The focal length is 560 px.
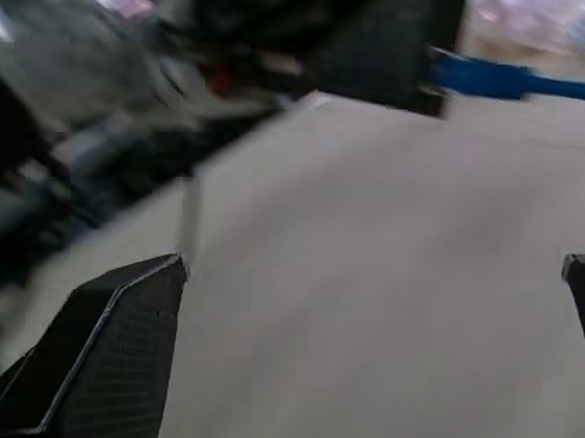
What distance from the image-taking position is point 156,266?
0.091 meters

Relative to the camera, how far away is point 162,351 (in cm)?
8.7

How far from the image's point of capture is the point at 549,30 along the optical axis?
1.359 ft

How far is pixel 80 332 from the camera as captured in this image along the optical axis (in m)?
0.069

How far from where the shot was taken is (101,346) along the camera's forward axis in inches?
2.68

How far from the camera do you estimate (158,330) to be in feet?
0.281
